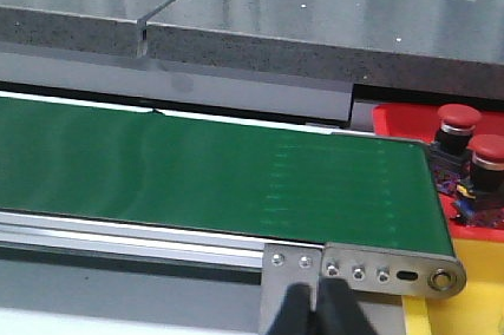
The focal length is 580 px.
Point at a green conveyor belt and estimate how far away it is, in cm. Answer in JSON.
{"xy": [37, 157], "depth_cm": 37.9}
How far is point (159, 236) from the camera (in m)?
0.326
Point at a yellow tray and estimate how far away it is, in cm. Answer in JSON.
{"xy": [453, 334], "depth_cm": 37.0}
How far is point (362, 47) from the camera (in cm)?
59.3
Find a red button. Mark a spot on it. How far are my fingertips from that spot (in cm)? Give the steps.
Where the fingertips would meet: at (327, 327), depth ≈ 11.7 cm
Red button: at (459, 116), depth ≈ 49.6 cm
Forward = object depth - fingertip depth = 49.6 - 11.7 = 37.9 cm
Right of the fingertips ≈ 12.3 cm
Down from the fingertips ≈ -7.6 cm
Straight-line distance = √(forward² + right² + down²) = √(37.9² + 12.3² + (-7.6)²) = 40.6 cm
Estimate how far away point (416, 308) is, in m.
0.342
